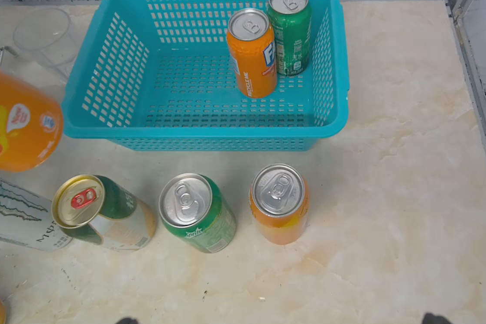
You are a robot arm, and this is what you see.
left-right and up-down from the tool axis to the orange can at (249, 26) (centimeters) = left by 4.5, up by 6.0
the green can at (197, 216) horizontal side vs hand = left
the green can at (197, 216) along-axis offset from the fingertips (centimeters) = 16.4
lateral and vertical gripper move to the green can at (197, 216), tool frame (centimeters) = left by 8.4, down by 8.6
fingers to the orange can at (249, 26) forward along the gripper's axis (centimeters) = 33.5
